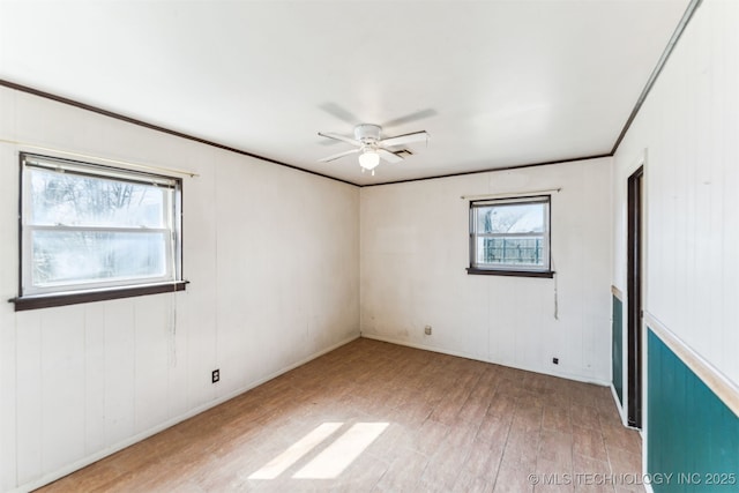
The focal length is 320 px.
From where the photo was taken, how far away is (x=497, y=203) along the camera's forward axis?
159 inches

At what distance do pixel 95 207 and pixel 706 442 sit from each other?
3.59 m

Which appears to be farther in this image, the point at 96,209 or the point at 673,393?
the point at 96,209

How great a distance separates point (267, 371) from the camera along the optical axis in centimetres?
355

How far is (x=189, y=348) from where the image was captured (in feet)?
9.24

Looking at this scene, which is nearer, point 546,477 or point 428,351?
point 546,477

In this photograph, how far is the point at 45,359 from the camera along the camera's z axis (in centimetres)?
203

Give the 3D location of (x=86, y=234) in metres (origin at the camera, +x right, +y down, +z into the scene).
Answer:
(-2.00, -0.08, 2.25)

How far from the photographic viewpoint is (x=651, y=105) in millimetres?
1895

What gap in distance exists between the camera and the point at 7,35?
4.80 feet

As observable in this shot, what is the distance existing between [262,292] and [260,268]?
0.27 metres

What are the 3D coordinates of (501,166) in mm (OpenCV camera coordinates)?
(1613, -972, 3883)

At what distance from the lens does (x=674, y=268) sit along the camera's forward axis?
1533 millimetres

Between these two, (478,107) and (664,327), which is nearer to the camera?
(664,327)

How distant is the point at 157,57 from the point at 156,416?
103 inches

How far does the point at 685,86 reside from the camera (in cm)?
139

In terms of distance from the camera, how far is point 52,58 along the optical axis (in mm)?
1643

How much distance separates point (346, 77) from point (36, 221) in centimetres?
216

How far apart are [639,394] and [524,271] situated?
157 cm

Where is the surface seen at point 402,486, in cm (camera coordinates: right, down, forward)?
(21, 151, 200)

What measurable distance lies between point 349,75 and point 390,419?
8.77ft

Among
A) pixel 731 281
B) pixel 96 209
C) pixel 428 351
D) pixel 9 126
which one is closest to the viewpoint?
pixel 731 281

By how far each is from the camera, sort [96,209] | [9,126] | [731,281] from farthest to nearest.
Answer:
[96,209], [9,126], [731,281]
